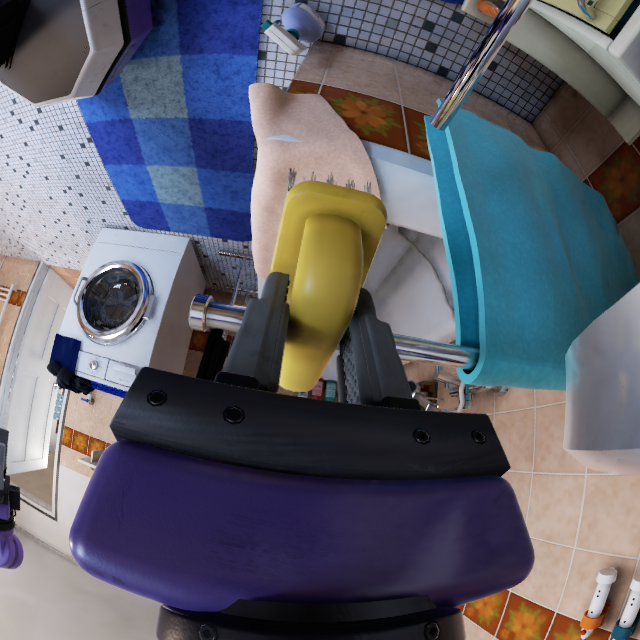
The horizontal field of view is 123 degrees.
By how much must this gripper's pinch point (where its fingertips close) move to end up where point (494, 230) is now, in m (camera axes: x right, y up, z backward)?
(0.159, 0.072, -0.074)

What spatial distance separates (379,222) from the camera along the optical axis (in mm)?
128

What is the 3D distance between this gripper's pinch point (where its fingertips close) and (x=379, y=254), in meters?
1.143

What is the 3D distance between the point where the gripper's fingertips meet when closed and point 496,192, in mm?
239

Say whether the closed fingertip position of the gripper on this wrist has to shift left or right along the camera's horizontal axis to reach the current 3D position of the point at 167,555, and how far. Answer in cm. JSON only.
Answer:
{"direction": "left", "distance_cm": 2.1}

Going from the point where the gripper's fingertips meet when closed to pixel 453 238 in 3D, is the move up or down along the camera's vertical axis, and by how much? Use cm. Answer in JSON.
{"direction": "up", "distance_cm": 6.6}

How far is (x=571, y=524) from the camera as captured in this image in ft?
1.095

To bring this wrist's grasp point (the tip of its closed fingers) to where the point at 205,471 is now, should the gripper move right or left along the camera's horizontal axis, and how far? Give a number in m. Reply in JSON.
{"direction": "left", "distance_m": 0.018}

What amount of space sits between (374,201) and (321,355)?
75 millimetres

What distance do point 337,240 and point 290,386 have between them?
103 mm

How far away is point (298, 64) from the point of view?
1.956ft

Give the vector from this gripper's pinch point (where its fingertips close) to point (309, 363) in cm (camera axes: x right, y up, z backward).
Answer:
(-0.3, -3.0, 0.5)

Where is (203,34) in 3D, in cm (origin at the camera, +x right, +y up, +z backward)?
(-30.9, 75.8, -48.5)

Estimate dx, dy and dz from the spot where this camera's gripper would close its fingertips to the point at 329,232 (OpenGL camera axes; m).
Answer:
(0.006, 0.026, 0.037)

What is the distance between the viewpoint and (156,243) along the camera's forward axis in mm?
1386

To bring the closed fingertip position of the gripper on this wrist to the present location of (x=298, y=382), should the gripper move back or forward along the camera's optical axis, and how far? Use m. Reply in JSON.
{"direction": "forward", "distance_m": 0.020}

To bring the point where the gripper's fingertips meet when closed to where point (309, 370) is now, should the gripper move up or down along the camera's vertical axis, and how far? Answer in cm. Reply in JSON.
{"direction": "down", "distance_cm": 3.5}

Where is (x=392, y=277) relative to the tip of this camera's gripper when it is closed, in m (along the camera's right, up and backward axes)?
(0.341, 0.190, -1.199)

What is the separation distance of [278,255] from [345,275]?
56mm

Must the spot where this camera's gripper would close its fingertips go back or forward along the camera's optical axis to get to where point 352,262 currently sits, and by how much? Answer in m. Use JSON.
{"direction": "back", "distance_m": 0.041}
